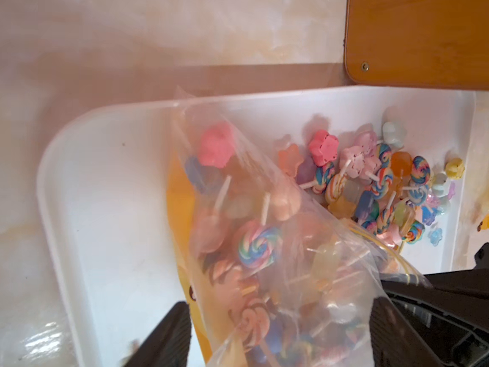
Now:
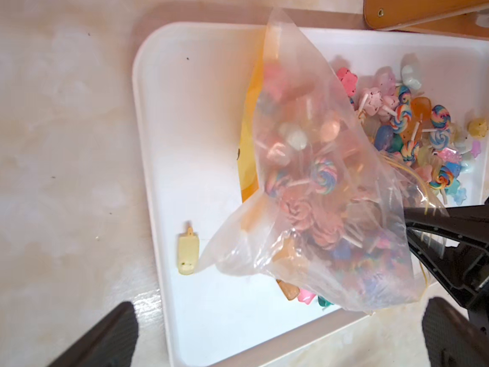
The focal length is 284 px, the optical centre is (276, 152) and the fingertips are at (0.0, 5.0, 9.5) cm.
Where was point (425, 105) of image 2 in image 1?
[406, 161]
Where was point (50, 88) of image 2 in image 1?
out of view
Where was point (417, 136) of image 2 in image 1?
[395, 200]
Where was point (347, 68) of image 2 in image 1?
[326, 131]
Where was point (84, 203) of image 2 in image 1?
out of view
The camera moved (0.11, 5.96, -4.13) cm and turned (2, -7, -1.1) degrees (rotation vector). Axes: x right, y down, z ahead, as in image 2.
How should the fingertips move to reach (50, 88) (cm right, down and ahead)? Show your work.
In image 1: out of view, so can't triangulate
Depth by eye ≈ 16.7 cm
Right of the camera ≈ -13.3 cm
Down from the camera ≈ -3.5 cm
Offset = (right, down, depth) − fingertips = (-13.3, -3.5, 16.7) − (0.0, 5.0, 9.5) = (-13.3, -8.5, 7.2) cm
Between the fingers? no
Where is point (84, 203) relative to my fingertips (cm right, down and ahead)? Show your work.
In image 1: out of view, so can't triangulate
Depth by eye ≈ 18.4 cm
Right of the camera ≈ -12.4 cm
Down from the camera ≈ 3.1 cm
Offset = (right, down, depth) − fingertips = (-12.4, 3.1, 18.4) − (0.0, 5.0, 9.5) = (-12.4, -1.9, 8.9) cm
Between the fingers? no
